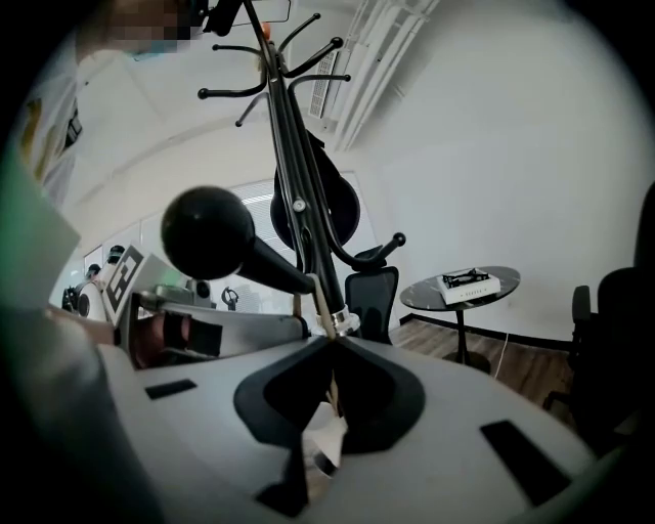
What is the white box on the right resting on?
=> A small round dark table
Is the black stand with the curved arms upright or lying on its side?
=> Upright
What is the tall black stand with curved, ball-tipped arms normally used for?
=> Hanging coats and hats
What is the direct line distance between the spot at (339, 252) and the small round table at (464, 306)? Measure in centimeters.
=> 73.7 centimetres
